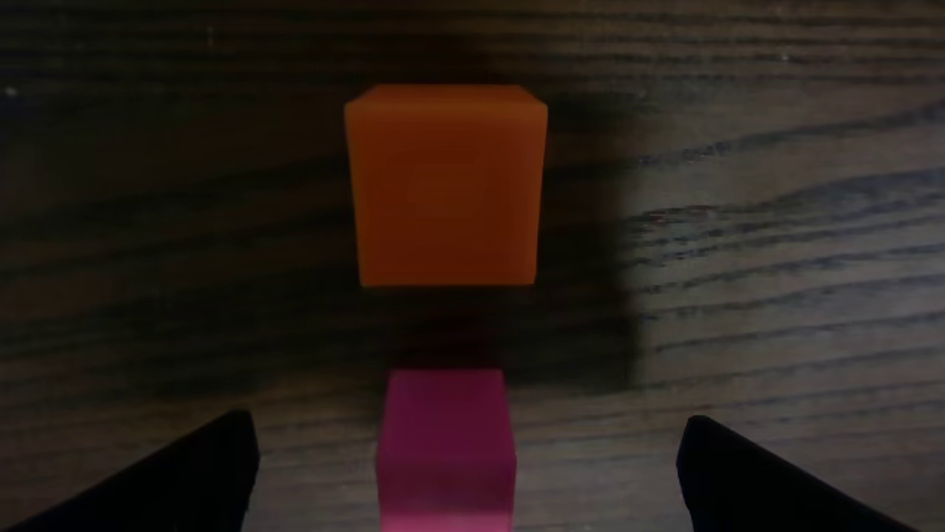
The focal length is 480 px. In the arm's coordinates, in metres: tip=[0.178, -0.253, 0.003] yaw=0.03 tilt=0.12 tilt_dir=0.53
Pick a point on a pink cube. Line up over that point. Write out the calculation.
Pink cube: pixel (448, 452)
Where the gripper would land: (463, 444)
Error right in the picture ≈ -0.003 m
Error up in the picture ≈ 0.007 m
Picture right, in the arm's axes = (cos(yaw), sin(yaw)) = (cos(0.03), sin(0.03)) = (1.000, 0.030)
Picture up, in the arm's axes = (-sin(yaw), cos(yaw)) = (-0.030, 1.000)
Move = error right * picture right + error up * picture up = -0.003 * (1.000, 0.030) + 0.007 * (-0.030, 1.000) = (-0.003, 0.007) m
Target = tip + move = (0.178, -0.253) + (-0.003, 0.007) = (0.175, -0.246) m
Length of the move = sqrt((-0.003)^2 + 0.007^2) = 0.008 m
Lined up before the move (within 0.02 m)? 0.008 < 0.02, so yes
